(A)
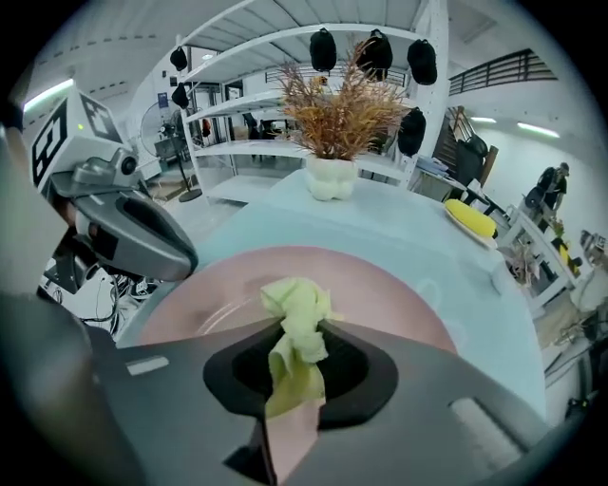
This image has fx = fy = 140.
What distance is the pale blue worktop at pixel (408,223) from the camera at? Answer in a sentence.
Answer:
Along the camera's viewing axis, the pale blue worktop at pixel (408,223) is 0.242 metres out.
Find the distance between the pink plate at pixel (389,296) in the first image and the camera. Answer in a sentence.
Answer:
The distance from the camera to the pink plate at pixel (389,296) in the first image is 0.112 metres.
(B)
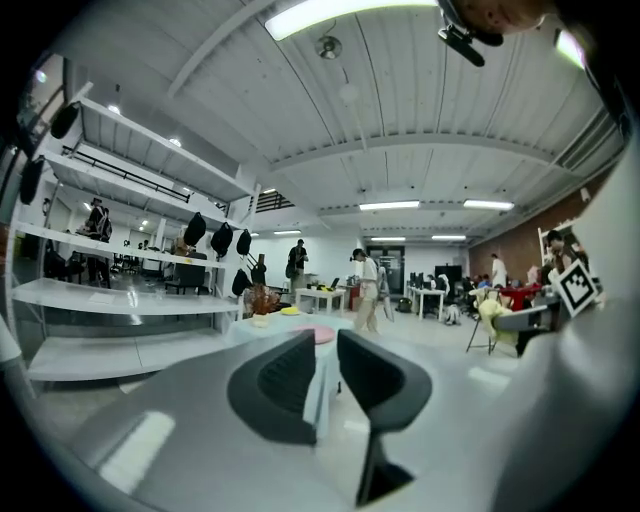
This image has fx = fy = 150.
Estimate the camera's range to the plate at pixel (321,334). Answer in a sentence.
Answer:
The plate at pixel (321,334) is at a depth of 0.780 metres.
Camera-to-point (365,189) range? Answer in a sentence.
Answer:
The depth of point (365,189) is 3.299 metres.
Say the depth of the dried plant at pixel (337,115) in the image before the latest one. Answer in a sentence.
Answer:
The distance between the lens and the dried plant at pixel (337,115) in the image before the latest one is 0.160 metres.
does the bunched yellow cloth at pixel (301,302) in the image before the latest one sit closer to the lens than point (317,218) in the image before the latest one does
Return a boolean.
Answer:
true
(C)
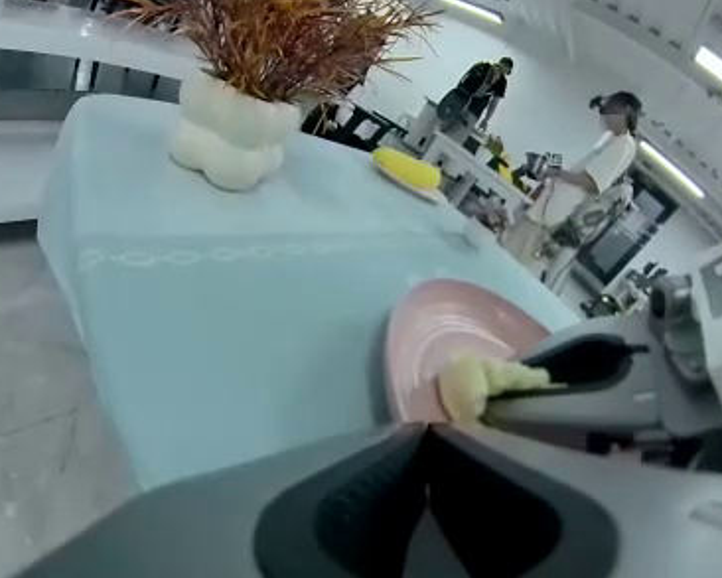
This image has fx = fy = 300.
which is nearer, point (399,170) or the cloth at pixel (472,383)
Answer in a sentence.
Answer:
Of point (399,170) and the cloth at pixel (472,383), the lower depth value goes to the cloth at pixel (472,383).
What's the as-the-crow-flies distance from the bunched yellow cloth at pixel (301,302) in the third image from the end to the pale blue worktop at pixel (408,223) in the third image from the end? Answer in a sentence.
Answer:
The Euclidean distance from the bunched yellow cloth at pixel (301,302) in the third image from the end to the pale blue worktop at pixel (408,223) in the third image from the end measures 0.263 metres.
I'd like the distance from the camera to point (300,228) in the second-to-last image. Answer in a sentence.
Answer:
Point (300,228) in the second-to-last image appears at a camera distance of 5.827 metres.
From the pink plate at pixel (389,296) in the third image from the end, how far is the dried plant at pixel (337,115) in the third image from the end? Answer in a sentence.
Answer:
The distance separating the pink plate at pixel (389,296) in the third image from the end and the dried plant at pixel (337,115) in the third image from the end is roughly 0.237 metres.
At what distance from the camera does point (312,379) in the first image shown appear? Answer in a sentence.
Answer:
Seen from the camera, point (312,379) in the first image shown lies at a depth of 0.078 metres.
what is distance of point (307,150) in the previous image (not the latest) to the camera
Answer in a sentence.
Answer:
From the lens, point (307,150) in the previous image (not the latest) is about 2.238 metres away.
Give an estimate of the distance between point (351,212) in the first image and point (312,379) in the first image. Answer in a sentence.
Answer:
The estimated distance from point (312,379) in the first image to point (351,212) in the first image is 0.252 metres.
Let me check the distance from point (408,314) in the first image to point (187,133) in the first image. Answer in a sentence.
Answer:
The distance from point (408,314) in the first image to point (187,133) in the first image is 1.973 metres.
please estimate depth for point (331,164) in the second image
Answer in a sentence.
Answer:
Looking through the camera, point (331,164) in the second image is about 2.559 metres away.
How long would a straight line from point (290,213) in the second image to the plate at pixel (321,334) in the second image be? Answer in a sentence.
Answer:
From point (290,213) in the second image to the plate at pixel (321,334) in the second image it is 4.858 metres.
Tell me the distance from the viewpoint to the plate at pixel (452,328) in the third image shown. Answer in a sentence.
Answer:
The plate at pixel (452,328) in the third image shown has a depth from the camera of 0.236 metres.
